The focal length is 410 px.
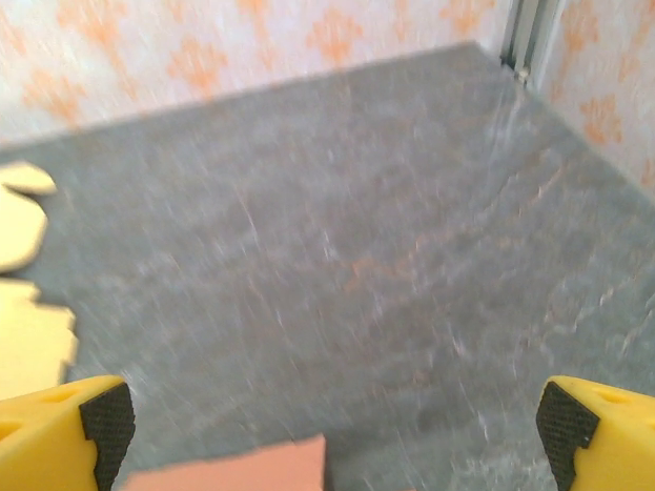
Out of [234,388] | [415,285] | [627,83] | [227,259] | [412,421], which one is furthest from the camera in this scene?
[627,83]

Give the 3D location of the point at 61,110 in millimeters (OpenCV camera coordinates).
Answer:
(-271, -137, 417)

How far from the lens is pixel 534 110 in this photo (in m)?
0.358

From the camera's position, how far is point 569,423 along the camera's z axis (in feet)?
0.268

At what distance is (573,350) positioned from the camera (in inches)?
8.63

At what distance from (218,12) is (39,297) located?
0.947 ft

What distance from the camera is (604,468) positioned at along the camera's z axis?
72 mm

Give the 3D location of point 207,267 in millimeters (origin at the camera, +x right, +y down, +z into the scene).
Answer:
(-83, 15, 287)

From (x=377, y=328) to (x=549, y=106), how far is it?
0.267m

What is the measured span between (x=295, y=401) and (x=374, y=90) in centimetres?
31.1

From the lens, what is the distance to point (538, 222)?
0.278 meters

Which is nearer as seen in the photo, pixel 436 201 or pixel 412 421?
pixel 412 421

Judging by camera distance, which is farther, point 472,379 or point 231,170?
point 231,170

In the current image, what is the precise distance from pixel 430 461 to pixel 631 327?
13.5cm

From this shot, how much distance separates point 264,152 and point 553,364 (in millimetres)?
272

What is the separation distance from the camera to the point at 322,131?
0.374 m

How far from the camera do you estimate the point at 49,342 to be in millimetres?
254

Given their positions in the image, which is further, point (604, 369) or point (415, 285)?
point (415, 285)

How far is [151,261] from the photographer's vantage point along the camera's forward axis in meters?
0.298

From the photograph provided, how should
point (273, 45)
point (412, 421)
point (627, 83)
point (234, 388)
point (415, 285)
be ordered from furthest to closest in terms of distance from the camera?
point (273, 45) → point (627, 83) → point (415, 285) → point (234, 388) → point (412, 421)

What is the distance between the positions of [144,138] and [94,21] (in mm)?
107

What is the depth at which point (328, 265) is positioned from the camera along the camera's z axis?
276mm

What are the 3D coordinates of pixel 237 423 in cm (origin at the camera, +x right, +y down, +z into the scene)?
(-4.7, 9.3, 21.7)
